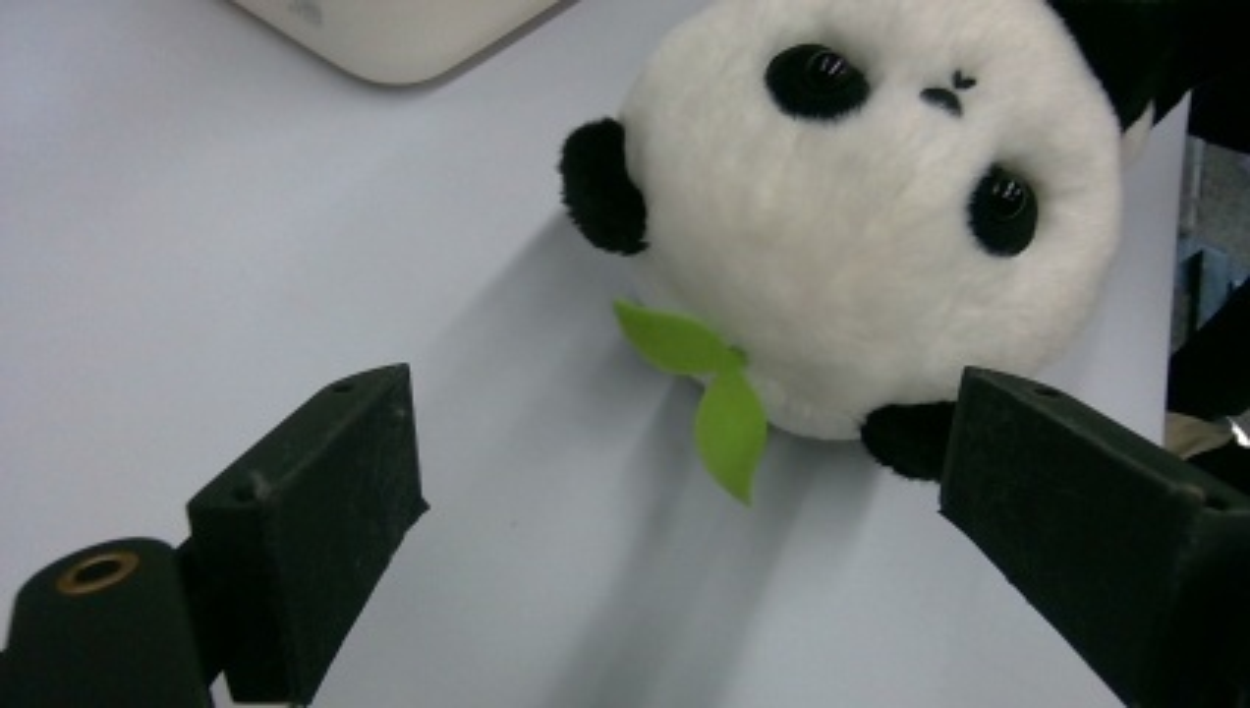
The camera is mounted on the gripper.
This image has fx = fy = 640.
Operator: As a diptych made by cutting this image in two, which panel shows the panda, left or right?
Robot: right
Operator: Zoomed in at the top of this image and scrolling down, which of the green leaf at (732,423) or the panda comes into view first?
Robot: the panda
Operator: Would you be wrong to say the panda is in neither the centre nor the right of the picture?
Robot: yes
